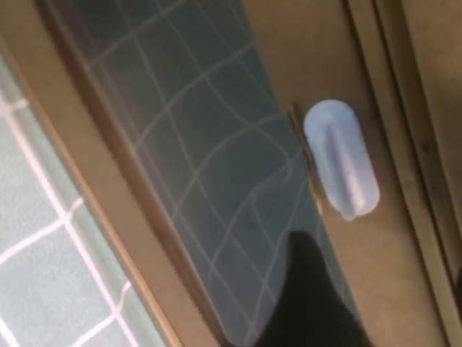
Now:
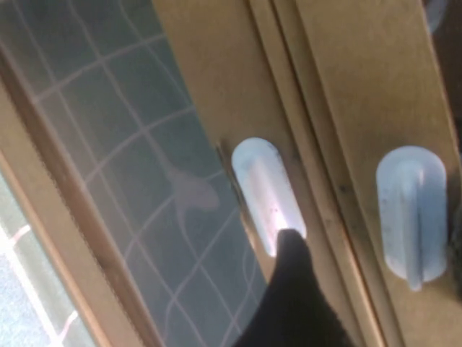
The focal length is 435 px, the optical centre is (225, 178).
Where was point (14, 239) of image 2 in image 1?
[70, 213]
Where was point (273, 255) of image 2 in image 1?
[345, 219]
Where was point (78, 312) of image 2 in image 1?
[131, 282]
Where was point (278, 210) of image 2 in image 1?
[351, 173]
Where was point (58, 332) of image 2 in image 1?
[117, 303]
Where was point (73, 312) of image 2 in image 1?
[127, 282]
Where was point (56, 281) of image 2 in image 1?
[110, 253]
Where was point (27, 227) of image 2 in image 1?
[80, 200]
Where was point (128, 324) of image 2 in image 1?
[183, 292]
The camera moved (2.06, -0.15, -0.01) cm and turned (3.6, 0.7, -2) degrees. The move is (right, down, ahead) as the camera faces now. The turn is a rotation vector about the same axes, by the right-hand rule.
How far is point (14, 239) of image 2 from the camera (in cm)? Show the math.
In image 1: (70, 213)
Lens distortion: small
Without the rotation = (70, 213) rotated by (-3.6, -0.7, 2) degrees = (61, 235)
Parallax in x = 61 - 14 = 47 px
Pixels from centre = 61 - 225 = -164 px
Depth = (focal length * move right - pixels from centre * move ahead) / parallax = (435 * 2.06 - (-164) * (-0.01)) / 47 = (896.1 - 1.64) / 47 = 894.46 / 47 = 19.0 cm
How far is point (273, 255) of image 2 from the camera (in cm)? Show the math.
In image 1: (345, 219)
Lens distortion: small
Without the rotation = (345, 219) rotated by (-3.6, -0.7, 2) degrees = (338, 251)
Parallax in x = 338 - 273 = 65 px
Pixels from centre = 338 - 225 = 113 px
Depth = (focal length * move right - pixels from centre * move ahead) / parallax = (435 * 2.06 - 113 * (-0.01)) / 65 = (896.1 - (-1.13)) / 65 = 897.23 / 65 = 13.8 cm
